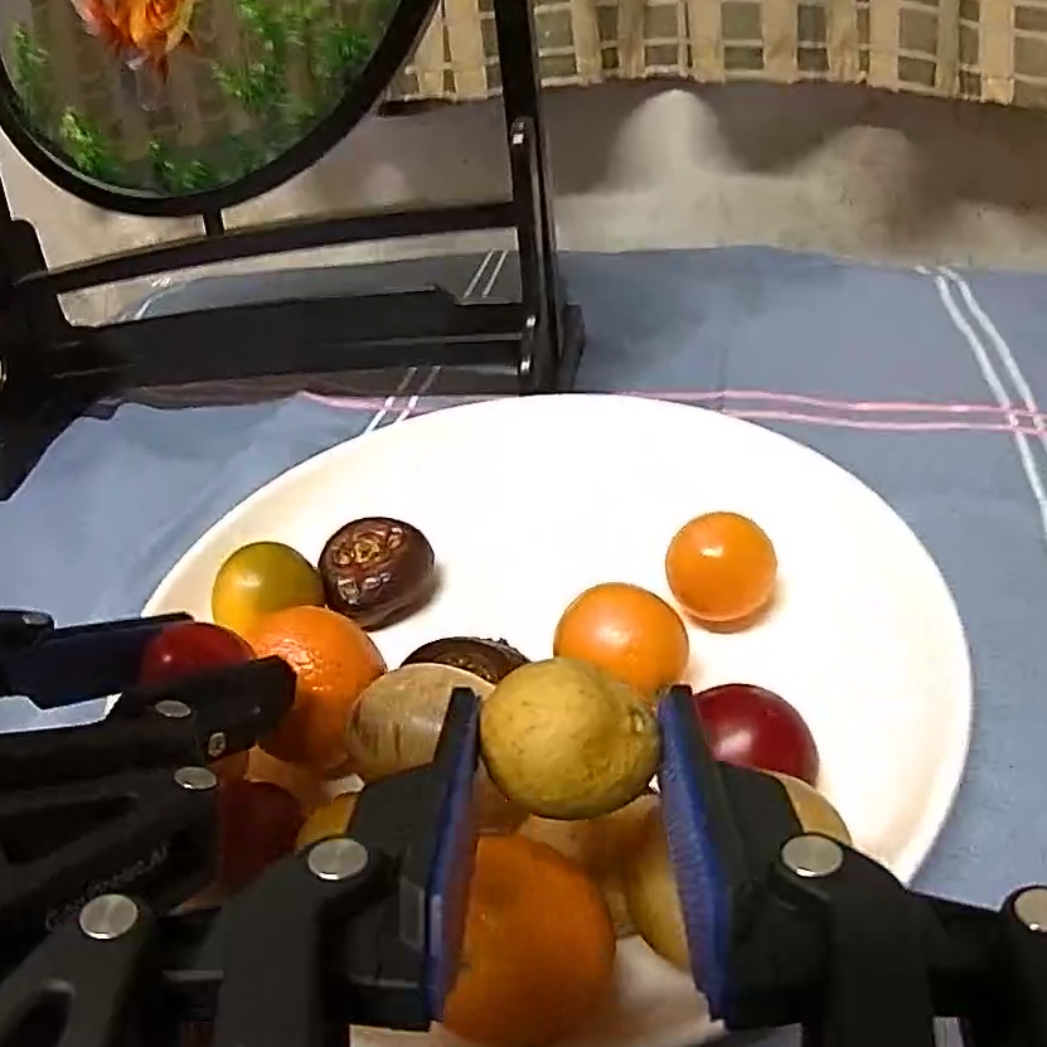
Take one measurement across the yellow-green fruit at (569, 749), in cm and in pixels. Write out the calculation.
Real size ≈ 2.4 cm
Endpoints: (569, 660), (569, 818)
Apparent size = 818 - 660 = 158 px
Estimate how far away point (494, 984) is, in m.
0.120
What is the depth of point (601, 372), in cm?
38.4
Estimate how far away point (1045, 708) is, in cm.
19.7
